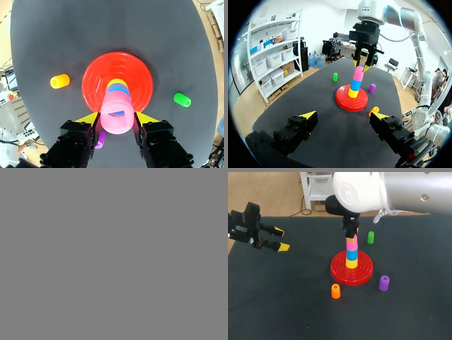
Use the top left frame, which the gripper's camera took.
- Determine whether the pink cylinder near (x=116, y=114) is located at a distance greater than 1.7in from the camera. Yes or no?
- Yes.
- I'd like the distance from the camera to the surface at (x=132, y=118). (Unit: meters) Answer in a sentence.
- The camera is separated from the surface at (x=132, y=118) by 0.102m.
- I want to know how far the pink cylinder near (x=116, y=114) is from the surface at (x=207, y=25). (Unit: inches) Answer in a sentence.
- A string stretched from the pink cylinder near (x=116, y=114) to the surface at (x=207, y=25) would measure 60.0in.
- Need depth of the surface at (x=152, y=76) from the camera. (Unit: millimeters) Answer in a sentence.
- Looking through the camera, the surface at (x=152, y=76) is about 264mm away.
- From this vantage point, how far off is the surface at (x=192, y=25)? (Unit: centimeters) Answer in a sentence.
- The surface at (x=192, y=25) sits 22.9cm from the camera.
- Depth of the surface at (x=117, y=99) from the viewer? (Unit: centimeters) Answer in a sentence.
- The depth of the surface at (x=117, y=99) is 12.1cm.
